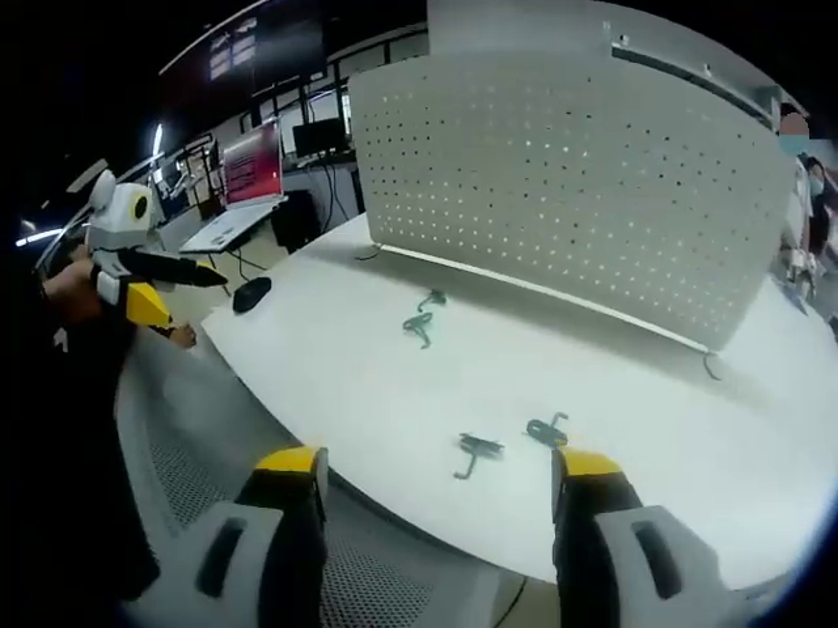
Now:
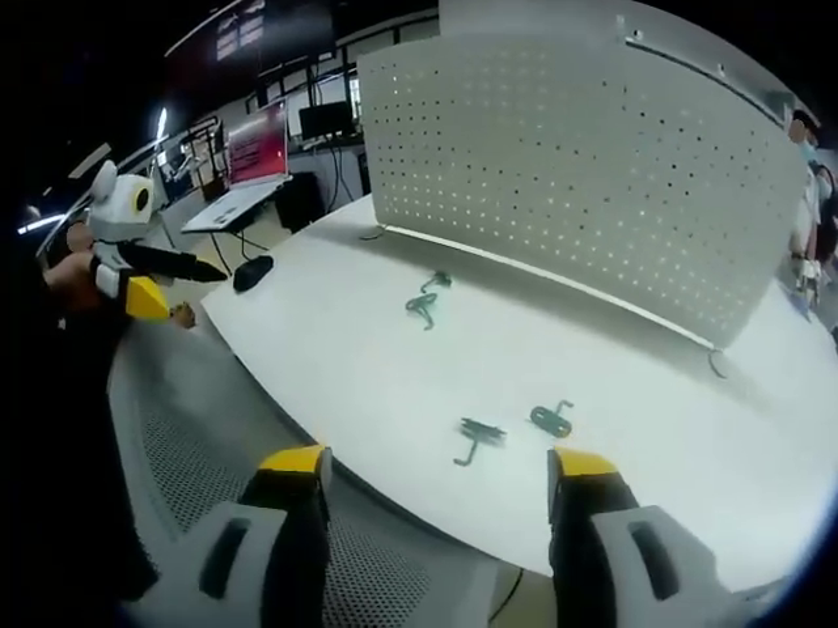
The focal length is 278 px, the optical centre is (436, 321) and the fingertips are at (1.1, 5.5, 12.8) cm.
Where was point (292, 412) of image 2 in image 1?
[293, 430]
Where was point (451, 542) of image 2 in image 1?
[451, 552]
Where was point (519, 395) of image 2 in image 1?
[515, 409]
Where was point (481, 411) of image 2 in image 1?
[478, 426]
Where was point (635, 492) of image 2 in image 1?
[639, 492]
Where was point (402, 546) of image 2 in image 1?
[402, 555]
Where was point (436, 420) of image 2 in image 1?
[435, 436]
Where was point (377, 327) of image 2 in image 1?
[374, 347]
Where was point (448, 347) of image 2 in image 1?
[444, 365]
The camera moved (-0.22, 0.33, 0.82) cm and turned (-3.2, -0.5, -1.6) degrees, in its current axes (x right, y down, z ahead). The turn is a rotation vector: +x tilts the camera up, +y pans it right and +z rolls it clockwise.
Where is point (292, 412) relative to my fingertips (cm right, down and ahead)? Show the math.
Match in image 1: (293, 430)
Lens distortion: too large to triangulate
Depth ≈ 26.3 cm
Right of the camera ≈ -15.7 cm
Down from the camera ≈ 10.0 cm
Offset = (right, down, depth) - fingertips = (-15.7, 10.0, 26.3) - (1.1, 5.5, 12.8) = (-16.8, 4.5, 13.5) cm
Between the fingers? no
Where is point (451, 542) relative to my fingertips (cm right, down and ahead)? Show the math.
Match in image 1: (451, 552)
Lens distortion: too large to triangulate
Depth ≈ 17.3 cm
Right of the camera ≈ 1.2 cm
Down from the camera ≈ 18.0 cm
Offset = (right, down, depth) - fingertips = (1.2, 18.0, 17.3) - (1.1, 5.5, 12.8) = (0.1, 12.5, 4.5) cm
Between the fingers? no
